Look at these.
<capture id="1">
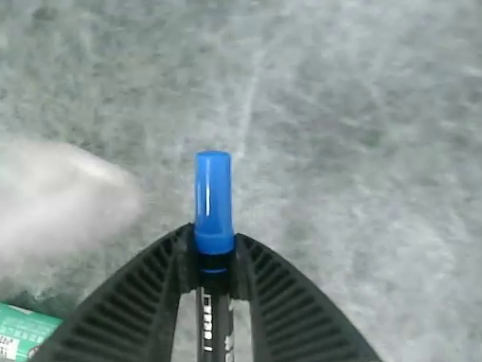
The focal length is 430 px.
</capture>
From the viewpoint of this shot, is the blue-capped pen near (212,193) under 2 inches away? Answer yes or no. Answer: No.
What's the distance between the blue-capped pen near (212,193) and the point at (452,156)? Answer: 3.7 inches.
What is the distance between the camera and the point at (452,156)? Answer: 6.2 inches.
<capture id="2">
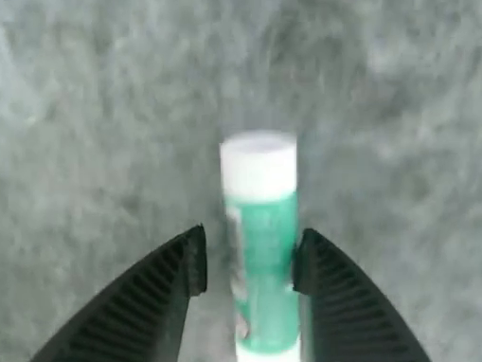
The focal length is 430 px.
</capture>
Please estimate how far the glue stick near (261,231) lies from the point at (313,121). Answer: 1.4 inches.
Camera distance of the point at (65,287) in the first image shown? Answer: 7.2 inches.
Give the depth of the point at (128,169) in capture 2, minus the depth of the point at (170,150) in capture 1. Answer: -1.3 inches.
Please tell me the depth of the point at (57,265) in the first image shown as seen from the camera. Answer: 7.1 inches.
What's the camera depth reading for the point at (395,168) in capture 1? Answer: 6.3 inches.
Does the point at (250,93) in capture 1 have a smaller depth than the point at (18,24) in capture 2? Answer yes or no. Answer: No.
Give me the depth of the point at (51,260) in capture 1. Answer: 7.1 inches.
